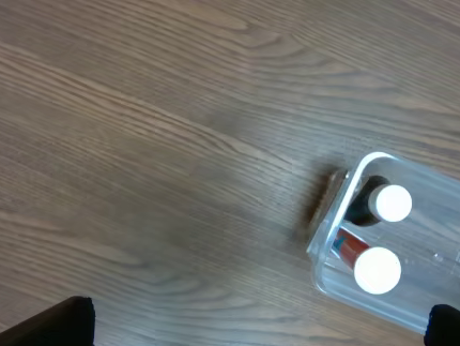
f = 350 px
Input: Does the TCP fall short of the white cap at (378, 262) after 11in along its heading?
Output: no
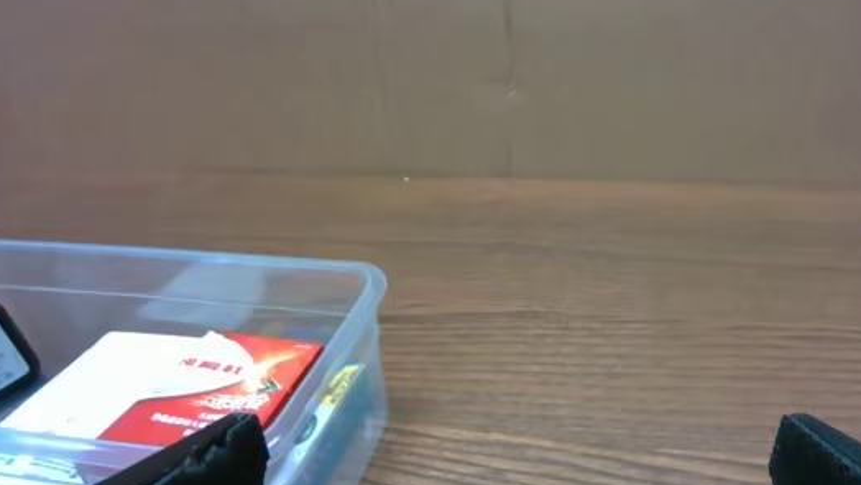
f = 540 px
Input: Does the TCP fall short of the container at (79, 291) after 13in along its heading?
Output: no
